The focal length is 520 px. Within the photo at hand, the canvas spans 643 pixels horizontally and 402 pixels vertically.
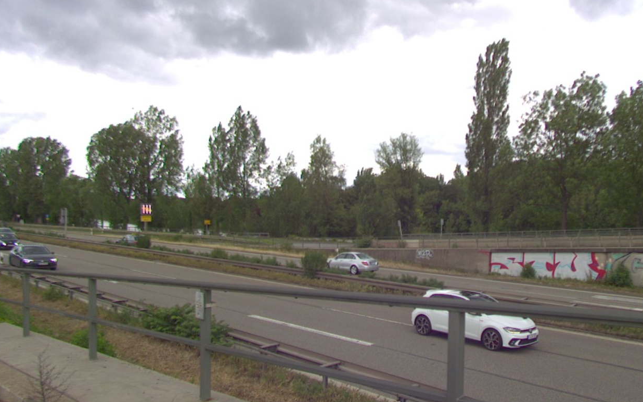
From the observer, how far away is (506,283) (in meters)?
32.5

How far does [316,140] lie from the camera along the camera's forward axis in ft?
250

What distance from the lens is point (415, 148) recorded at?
196ft

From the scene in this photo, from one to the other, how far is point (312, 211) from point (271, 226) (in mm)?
9679

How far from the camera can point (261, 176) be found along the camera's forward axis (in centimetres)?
8023

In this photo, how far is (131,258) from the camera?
4430 cm

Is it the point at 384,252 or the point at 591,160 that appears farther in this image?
the point at 384,252

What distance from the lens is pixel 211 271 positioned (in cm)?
3512

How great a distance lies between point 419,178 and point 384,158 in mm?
4611

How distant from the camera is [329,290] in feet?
87.2

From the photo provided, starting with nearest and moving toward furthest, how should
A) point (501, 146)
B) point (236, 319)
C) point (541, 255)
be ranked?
point (236, 319)
point (541, 255)
point (501, 146)

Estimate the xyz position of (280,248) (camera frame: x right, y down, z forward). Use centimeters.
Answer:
(-500, 574, 6443)

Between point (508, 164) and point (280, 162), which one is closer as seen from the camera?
point (508, 164)

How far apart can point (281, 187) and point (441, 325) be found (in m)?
63.5

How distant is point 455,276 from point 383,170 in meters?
24.3

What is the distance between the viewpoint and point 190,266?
3732cm

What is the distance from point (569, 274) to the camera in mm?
31942

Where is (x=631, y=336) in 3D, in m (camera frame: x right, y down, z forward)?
(10.23, 4.32, 15.96)

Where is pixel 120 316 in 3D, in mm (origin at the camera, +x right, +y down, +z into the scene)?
(-6177, 3498, 16637)

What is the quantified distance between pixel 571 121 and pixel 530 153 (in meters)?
3.88

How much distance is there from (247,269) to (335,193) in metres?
41.6

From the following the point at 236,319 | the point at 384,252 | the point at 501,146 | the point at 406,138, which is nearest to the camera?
the point at 236,319

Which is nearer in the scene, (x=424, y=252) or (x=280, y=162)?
(x=424, y=252)
